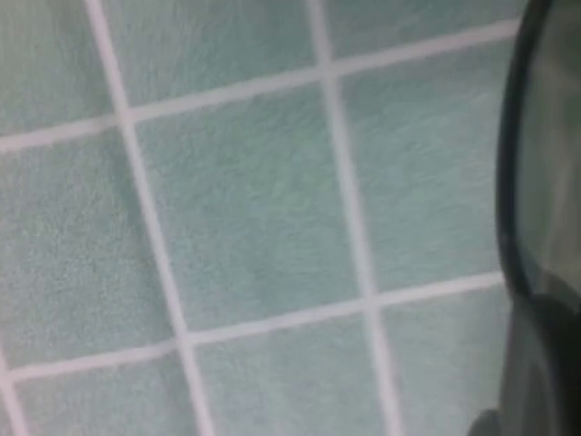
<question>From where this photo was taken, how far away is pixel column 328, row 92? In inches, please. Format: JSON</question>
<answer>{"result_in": 6.1}</answer>
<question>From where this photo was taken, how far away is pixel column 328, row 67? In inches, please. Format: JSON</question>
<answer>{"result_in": 6.1}</answer>
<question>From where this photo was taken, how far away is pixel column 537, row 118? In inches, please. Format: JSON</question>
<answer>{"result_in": 6.3}</answer>
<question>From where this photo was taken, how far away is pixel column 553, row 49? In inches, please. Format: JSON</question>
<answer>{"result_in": 6.1}</answer>
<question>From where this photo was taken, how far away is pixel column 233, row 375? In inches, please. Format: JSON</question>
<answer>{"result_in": 6.8}</answer>
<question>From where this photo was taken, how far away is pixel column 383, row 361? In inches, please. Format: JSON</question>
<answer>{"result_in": 6.8}</answer>
